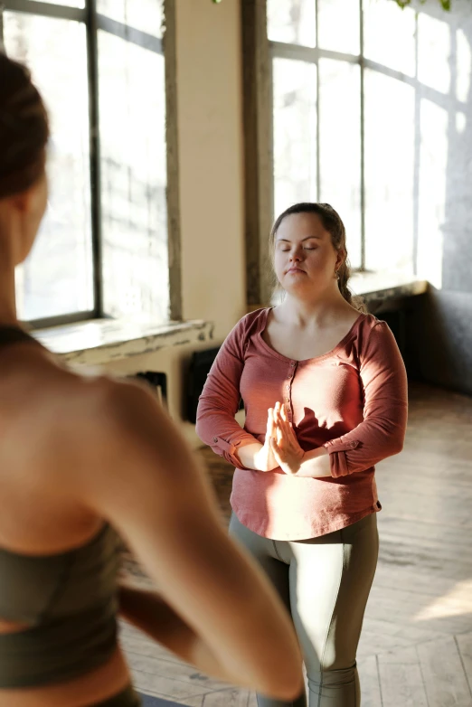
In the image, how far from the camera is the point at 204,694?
111 inches

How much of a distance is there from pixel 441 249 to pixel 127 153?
3430mm

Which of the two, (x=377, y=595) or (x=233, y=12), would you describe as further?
(x=233, y=12)

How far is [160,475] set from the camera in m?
0.61

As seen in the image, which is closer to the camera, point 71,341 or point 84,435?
point 84,435

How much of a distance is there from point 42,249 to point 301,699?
3.31 meters

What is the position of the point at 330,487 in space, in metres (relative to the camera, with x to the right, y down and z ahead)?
(0.21, 0.30, 2.07)

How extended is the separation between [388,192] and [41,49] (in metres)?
4.13

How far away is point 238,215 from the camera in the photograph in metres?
5.86

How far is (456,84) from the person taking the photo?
734 cm

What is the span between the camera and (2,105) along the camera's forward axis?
0.66 metres

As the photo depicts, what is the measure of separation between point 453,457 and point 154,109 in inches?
107

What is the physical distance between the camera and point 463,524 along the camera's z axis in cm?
437

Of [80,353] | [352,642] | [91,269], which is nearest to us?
[352,642]

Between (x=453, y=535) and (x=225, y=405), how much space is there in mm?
2324

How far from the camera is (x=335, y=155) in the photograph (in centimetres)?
777

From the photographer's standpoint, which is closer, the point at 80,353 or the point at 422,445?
the point at 80,353

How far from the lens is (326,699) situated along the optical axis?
2051mm

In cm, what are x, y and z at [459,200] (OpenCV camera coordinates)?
(182, -124, 742)

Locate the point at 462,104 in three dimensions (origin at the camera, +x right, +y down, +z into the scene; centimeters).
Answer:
(181, -199, 730)

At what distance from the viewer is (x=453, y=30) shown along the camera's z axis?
24.0 feet

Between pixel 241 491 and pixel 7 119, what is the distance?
1587 millimetres

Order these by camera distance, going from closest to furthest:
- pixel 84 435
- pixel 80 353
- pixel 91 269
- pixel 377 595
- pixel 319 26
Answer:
pixel 84 435, pixel 377 595, pixel 80 353, pixel 91 269, pixel 319 26
